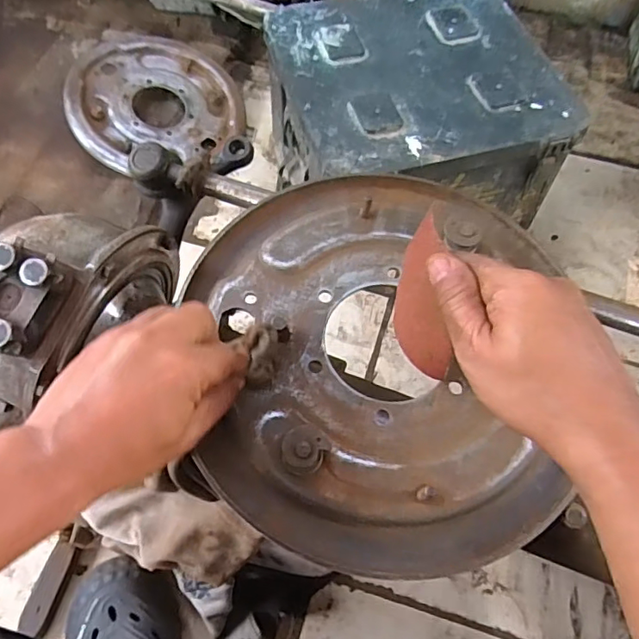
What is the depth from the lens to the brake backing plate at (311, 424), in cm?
38.7
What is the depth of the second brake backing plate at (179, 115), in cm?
96.8
